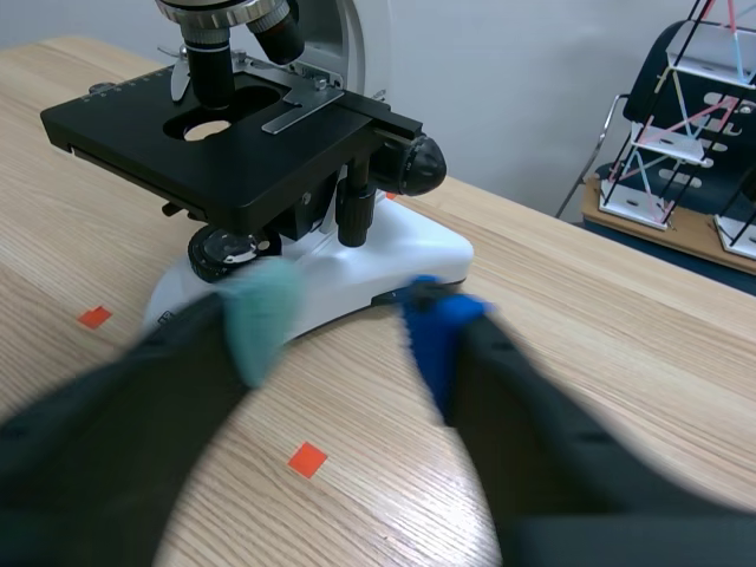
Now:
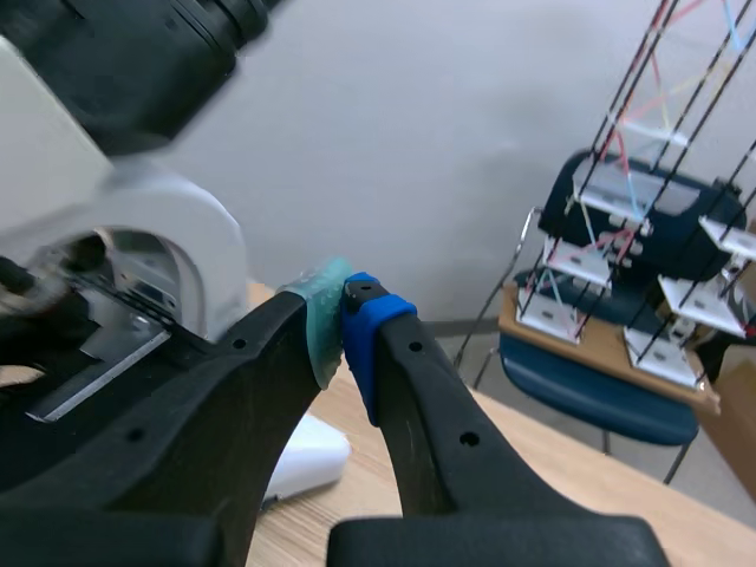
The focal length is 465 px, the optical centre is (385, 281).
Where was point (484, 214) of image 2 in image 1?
[563, 107]
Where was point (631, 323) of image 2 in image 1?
[723, 211]
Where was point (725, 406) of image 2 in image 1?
out of view
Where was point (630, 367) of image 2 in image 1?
[722, 251]
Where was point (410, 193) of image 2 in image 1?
[486, 87]
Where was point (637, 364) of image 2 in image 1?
[730, 247]
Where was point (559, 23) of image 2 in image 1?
out of view
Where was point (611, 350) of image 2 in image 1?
[701, 235]
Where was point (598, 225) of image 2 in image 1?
[692, 103]
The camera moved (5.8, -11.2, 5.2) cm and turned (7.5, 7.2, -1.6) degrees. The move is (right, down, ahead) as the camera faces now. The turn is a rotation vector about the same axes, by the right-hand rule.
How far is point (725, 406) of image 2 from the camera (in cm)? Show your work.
Same point in image 1: out of view, so can't triangulate
Estimated depth ≈ 166.7 cm
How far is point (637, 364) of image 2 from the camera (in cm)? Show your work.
Same point in image 1: (730, 247)
Lens distortion: small
With the camera's turn undone = (730, 247) rotated by (-7.5, -7.2, 1.6) degrees = (647, 316)
Disparity in y = 316 − 364 = -48 px
Pixels from centre = 316 − 281 = 35 px
Depth = (focal length × move down − pixels from centre × move ahead) / disparity = (465 × (-11.2) − 35 × 5.2) / (-48) = (-5208 − 182) / (-48) = -5390 / (-48) = 112.3 cm
